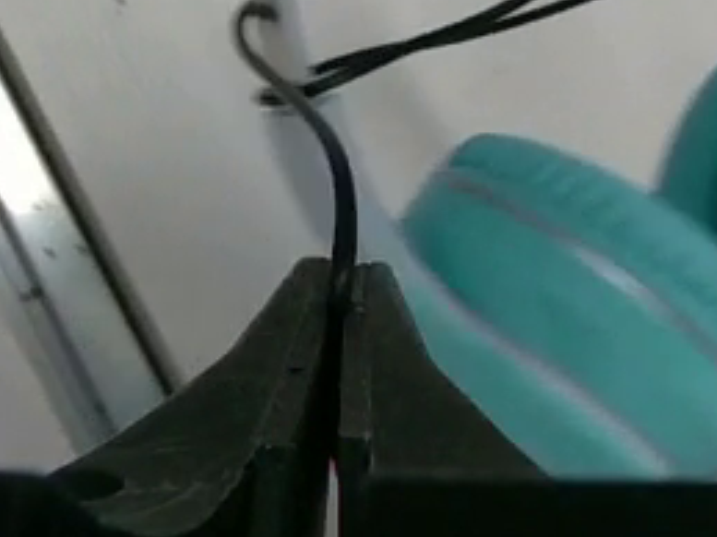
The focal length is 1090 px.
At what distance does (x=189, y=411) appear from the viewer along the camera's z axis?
0.306 ft

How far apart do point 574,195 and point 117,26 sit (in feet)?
0.811

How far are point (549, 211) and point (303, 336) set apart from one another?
0.105 metres

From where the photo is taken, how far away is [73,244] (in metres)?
0.384

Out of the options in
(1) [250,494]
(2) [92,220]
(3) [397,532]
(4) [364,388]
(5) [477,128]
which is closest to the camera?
(3) [397,532]

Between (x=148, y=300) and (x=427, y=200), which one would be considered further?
(x=148, y=300)

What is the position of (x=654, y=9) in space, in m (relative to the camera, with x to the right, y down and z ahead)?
(0.141, -0.123, 0.503)

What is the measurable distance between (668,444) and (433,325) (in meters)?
0.049

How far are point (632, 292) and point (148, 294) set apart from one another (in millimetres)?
225

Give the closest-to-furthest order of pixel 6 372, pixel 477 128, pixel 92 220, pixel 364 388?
pixel 364 388 → pixel 6 372 → pixel 92 220 → pixel 477 128

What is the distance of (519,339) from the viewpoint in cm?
20.6

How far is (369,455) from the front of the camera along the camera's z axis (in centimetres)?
8.3

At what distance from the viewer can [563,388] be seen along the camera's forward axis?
20.3 cm

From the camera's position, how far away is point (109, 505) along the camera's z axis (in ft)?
0.231

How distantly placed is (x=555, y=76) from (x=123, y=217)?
7.90 inches

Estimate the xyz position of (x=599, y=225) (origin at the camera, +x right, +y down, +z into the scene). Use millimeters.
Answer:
(45, -8, 204)

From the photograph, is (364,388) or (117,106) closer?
(364,388)

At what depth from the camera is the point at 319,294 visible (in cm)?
12.8

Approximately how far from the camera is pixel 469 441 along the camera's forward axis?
86 mm

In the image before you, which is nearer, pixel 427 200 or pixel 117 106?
pixel 427 200

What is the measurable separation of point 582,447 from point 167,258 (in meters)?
0.224

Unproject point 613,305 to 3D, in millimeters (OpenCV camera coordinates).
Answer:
(47, 7, 201)

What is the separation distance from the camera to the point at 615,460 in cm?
20.3
